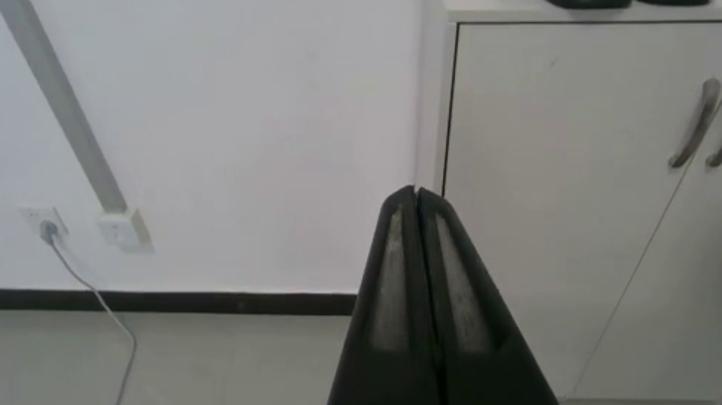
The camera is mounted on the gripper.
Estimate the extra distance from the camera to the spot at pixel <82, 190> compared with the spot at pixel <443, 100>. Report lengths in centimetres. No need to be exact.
48
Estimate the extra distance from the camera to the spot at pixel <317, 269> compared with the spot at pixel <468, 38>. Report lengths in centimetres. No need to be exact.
63
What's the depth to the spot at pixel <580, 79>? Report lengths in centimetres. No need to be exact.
45
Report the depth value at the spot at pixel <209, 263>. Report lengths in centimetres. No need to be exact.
106
